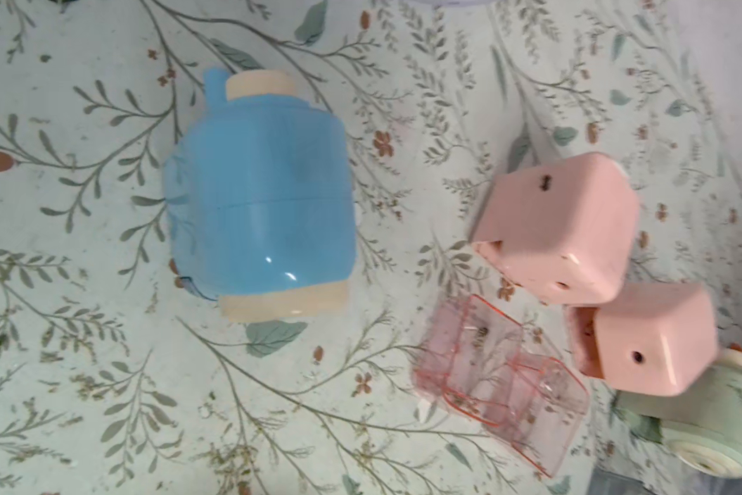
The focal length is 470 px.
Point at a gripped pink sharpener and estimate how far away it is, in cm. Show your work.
Position in the image: (556, 225)
Edge pixels: (485, 204), (633, 243)
Apparent size = sqrt((633 - 485)^2 + (243 - 204)^2) = 153 px
True size ≈ 8.7 cm
Distance = focal length * true size / apparent size = 470 * 8.7 / 153 = 26.7 cm
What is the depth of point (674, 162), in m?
0.432
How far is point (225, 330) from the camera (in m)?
0.223
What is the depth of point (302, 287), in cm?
15.6
